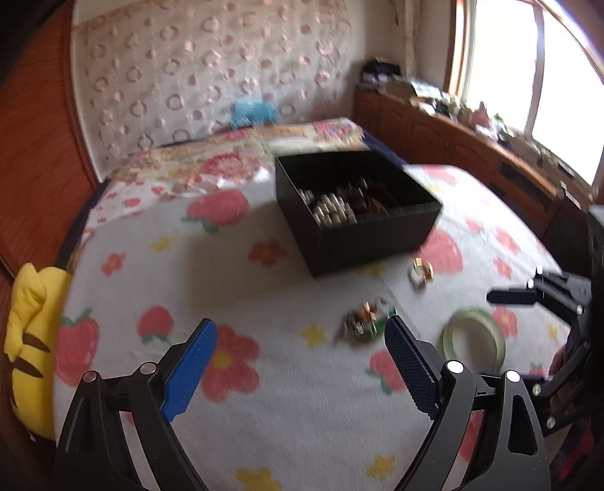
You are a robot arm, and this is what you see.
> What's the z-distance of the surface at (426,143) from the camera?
About 130cm.
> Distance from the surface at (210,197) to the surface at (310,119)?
About 200cm.
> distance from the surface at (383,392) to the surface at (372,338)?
About 4cm.
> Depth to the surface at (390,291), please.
About 19cm.
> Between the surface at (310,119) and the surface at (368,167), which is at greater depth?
The surface at (310,119).
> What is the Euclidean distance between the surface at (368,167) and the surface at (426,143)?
About 146cm.
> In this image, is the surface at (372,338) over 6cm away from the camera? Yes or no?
Yes.
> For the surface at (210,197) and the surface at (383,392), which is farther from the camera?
The surface at (210,197).
